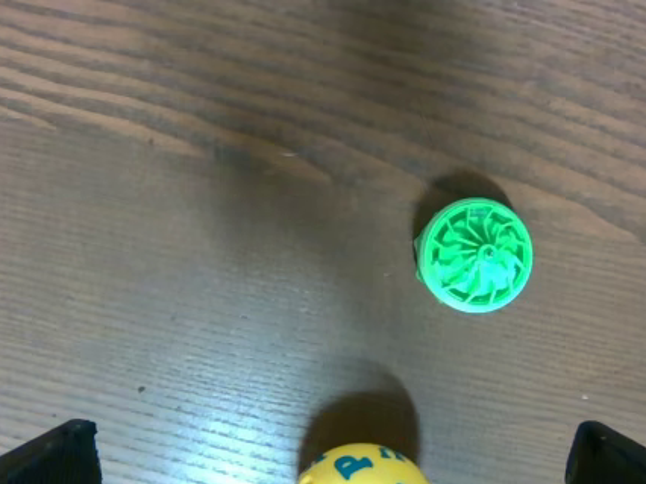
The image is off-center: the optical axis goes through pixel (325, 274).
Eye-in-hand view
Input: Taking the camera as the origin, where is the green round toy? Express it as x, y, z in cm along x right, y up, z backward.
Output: 6.5, 1.3, -22.1
